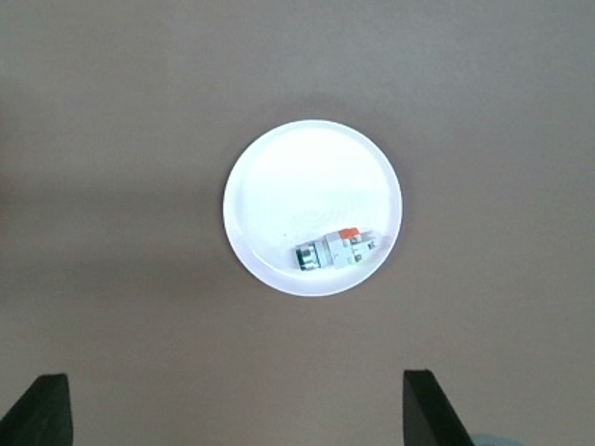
Q1. Distance of the surface at (x=190, y=296) from the lens?
A. 62 centimeters B. 112 centimeters C. 34 centimeters D. 19 centimeters
A1. A.

Q2. If I'm looking through this camera, how far away is the pink plate at (x=301, y=175)?
A. 59 centimeters B. 117 centimeters
A2. A.

Q3. From the surface at (x=190, y=296), how far is the surface at (x=563, y=365)?
A. 79 centimeters B. 22 centimeters C. 42 centimeters
A3. C.

Q4. Along the viewing direction, how far away is the surface at (x=137, y=321)?
A. 36 centimeters B. 62 centimeters
A4. B.

Q5. Compute the depth of the surface at (x=70, y=86) in camera coordinates.
A. 57 centimeters B. 263 centimeters C. 565 centimeters D. 122 centimeters
A5. A.

Q6. How far does the camera sit from the surface at (x=445, y=249)?
A. 257 centimeters B. 126 centimeters C. 62 centimeters D. 525 centimeters
A6. C.

Q7. What's the distance to the surface at (x=563, y=365) from the camera position?
A. 65 centimeters B. 109 centimeters
A7. A.

Q8. What's the range from the camera to the surface at (x=247, y=403)?
A. 30 centimeters B. 64 centimeters
A8. B.

